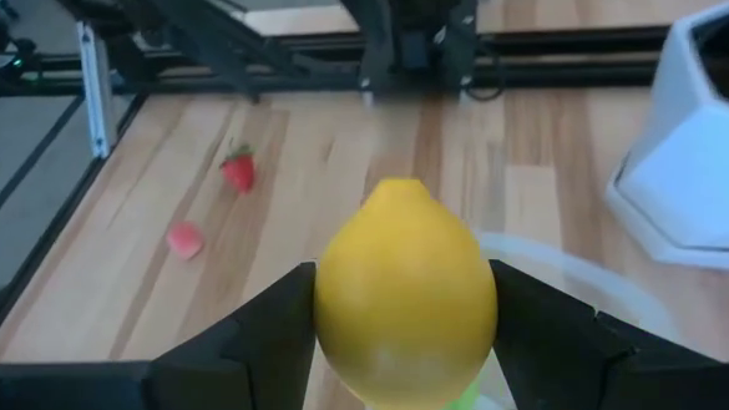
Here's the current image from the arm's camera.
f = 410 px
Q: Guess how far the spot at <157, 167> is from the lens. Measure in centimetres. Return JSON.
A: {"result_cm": 45.7}
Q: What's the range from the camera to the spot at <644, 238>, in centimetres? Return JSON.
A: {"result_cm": 30.9}
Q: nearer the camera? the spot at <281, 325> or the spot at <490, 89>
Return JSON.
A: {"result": "spot at <281, 325>"}
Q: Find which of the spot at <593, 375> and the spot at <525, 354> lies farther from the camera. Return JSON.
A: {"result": "spot at <525, 354>"}
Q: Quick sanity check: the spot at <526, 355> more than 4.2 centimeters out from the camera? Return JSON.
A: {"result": true}
